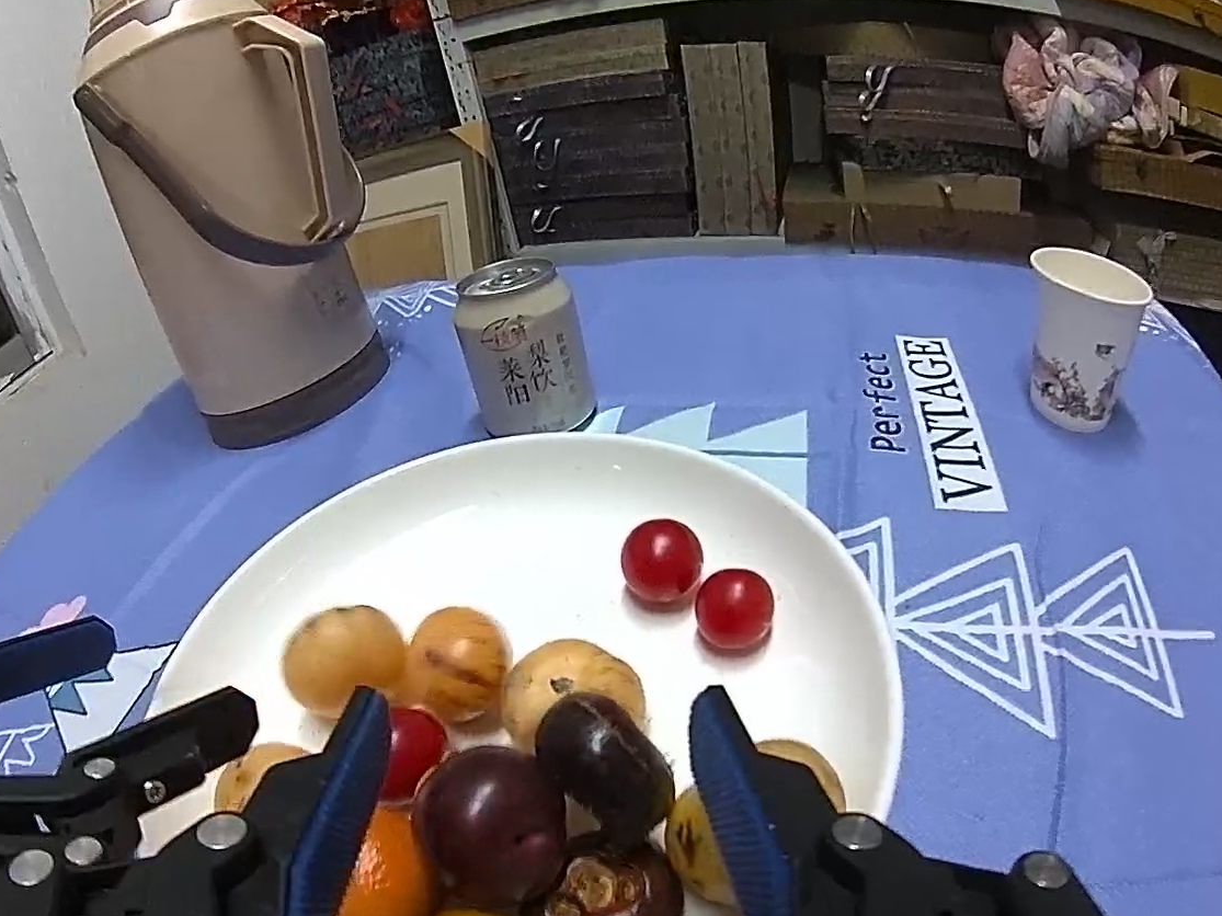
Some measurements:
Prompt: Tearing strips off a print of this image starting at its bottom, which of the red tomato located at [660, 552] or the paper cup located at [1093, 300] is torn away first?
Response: the red tomato

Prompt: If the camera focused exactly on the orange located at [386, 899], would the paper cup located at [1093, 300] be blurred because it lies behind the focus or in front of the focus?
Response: behind the focus

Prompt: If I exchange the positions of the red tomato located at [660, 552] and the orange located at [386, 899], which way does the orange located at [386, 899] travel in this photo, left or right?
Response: right

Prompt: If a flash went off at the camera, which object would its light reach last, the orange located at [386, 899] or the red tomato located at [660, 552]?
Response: the red tomato

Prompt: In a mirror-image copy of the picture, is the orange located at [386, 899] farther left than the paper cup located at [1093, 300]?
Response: no

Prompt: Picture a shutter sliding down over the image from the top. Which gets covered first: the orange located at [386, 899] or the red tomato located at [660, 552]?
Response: the red tomato

